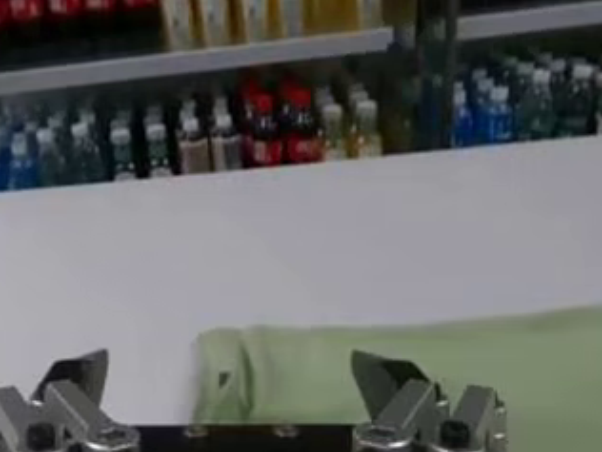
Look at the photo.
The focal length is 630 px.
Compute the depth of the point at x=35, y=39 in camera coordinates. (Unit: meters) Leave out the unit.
1.139
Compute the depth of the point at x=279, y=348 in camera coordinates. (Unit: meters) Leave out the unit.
0.284
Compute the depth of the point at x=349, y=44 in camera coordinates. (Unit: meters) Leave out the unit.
1.209
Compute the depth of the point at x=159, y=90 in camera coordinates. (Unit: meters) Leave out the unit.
1.441
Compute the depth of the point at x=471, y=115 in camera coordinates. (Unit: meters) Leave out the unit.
1.337
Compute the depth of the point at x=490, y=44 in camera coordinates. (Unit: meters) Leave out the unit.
1.507
